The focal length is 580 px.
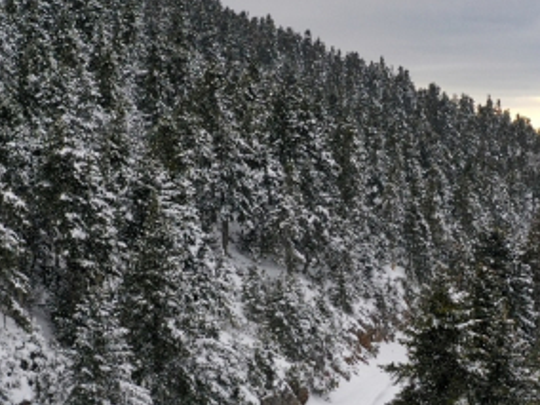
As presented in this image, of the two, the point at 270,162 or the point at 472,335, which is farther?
the point at 270,162

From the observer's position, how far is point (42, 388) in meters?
25.7

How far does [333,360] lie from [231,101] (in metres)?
27.7

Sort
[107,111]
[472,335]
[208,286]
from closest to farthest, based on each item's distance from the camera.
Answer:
[472,335] → [208,286] → [107,111]

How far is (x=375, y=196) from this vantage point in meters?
72.2

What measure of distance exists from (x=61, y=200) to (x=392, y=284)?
137ft

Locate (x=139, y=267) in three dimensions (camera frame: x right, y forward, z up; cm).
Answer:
(-564, 2670, -293)

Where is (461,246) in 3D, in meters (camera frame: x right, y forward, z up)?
(22.53, 65.51, -5.13)

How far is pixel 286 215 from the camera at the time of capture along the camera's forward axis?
49.4m

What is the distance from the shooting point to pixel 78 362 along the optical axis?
2298 centimetres

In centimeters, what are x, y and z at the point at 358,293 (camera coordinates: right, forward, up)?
(882, 5623, -908)

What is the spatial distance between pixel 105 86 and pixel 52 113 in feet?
49.8

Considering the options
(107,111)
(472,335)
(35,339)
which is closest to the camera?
(472,335)

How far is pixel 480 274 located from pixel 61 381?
17.4m

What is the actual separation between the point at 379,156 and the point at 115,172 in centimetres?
4676

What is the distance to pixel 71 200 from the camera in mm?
29217

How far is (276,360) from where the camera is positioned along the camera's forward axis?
35.5 m

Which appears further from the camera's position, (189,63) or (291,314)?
(189,63)

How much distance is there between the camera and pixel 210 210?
5045cm

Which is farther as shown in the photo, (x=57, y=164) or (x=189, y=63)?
(x=189, y=63)

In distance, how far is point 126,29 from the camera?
74.3 metres

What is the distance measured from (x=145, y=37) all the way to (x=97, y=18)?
8.39m

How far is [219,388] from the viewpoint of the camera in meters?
28.3
